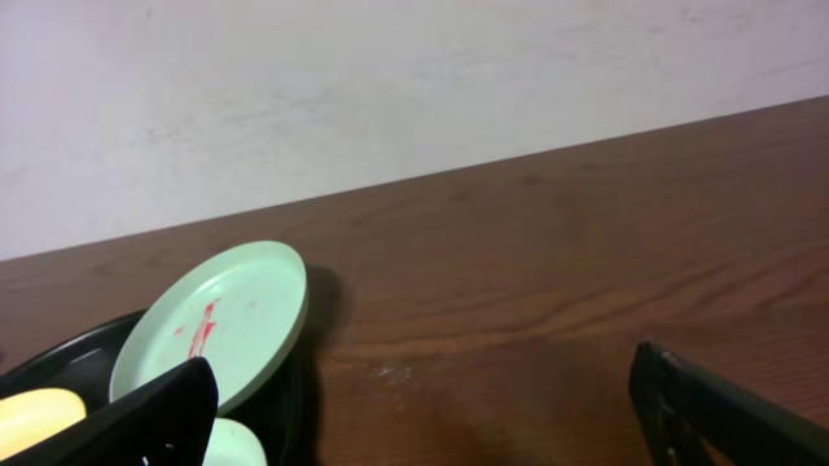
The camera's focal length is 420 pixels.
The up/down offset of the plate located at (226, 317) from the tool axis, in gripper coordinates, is 160 millimeters down.
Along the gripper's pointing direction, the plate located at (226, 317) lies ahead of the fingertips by 243 millimeters.
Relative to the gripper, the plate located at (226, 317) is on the left.
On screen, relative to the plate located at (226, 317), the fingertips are lower.
